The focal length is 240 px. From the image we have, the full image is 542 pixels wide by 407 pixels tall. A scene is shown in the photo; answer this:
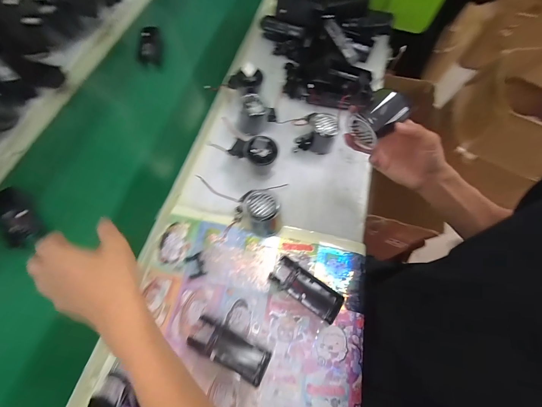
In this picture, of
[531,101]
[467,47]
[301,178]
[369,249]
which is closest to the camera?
[301,178]

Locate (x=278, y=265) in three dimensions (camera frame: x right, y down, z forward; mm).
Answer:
(11, 98, 386)

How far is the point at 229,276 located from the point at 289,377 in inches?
6.26

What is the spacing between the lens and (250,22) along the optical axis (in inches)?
38.69

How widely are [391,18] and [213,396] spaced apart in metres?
0.784

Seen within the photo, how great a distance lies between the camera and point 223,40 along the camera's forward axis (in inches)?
43.92

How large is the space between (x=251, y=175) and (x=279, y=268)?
170mm

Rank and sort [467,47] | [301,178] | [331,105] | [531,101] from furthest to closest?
[467,47], [531,101], [331,105], [301,178]

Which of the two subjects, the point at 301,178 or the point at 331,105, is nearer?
the point at 301,178

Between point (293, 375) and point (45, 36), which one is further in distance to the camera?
point (45, 36)

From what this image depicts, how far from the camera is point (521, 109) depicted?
1035 mm

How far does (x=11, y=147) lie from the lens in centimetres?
47.6

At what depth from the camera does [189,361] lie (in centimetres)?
32.8

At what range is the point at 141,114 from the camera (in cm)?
133.5

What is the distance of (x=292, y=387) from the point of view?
1.065 ft

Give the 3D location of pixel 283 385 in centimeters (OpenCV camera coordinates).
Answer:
(1.7, 24.3, 32.5)

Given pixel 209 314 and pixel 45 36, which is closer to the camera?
pixel 209 314

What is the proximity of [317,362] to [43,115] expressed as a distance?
27.59 inches

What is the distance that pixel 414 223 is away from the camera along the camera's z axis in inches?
25.12

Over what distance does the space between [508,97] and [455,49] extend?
1.129ft

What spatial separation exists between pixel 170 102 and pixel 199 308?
4.356 feet

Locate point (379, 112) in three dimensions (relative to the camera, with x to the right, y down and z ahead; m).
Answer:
(0.137, -0.114, 0.306)

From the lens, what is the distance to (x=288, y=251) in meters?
0.396
